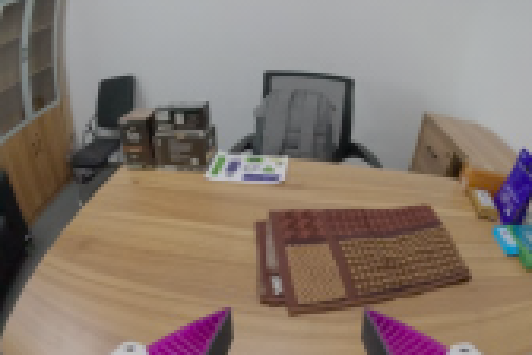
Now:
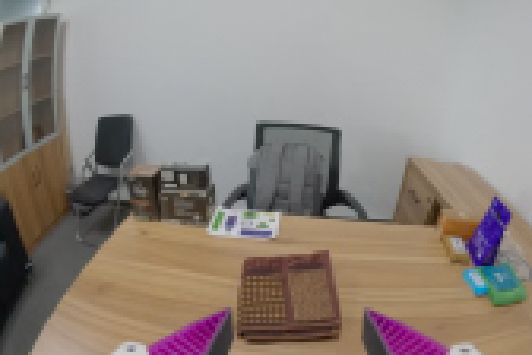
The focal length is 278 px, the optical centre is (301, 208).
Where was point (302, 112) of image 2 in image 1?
[312, 64]
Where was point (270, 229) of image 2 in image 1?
[277, 173]
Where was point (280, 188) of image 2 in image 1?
[289, 137]
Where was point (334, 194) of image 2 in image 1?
[347, 146]
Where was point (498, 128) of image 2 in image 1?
[517, 89]
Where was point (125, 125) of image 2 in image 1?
[127, 85]
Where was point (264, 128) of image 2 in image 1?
[271, 77]
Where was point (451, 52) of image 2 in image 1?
[466, 11]
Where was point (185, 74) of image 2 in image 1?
[188, 29]
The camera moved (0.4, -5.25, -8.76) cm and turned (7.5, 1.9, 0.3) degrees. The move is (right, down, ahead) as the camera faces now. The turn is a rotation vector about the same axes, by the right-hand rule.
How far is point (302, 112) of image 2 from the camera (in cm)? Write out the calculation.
Same point in image 1: (312, 64)
Lens distortion: too large to triangulate
Estimated depth ≈ 177.0 cm
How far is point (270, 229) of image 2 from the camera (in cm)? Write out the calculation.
Same point in image 1: (277, 173)
Lens distortion: small
Without the rotation = (277, 173) rotated by (-7.5, -1.9, -0.3) degrees = (268, 210)
Shift in y = 210 − 229 = -19 px
Pixels from centre = 210 − 208 = 2 px
Depth = (focal length × move down − pixels from centre × move ahead) / shift = (278 × (-5.25) − 2 × (-8.76)) / (-19) = (-1459.5 − (-17.52)) / (-19) = -1441.98 / (-19) = 75.9 cm
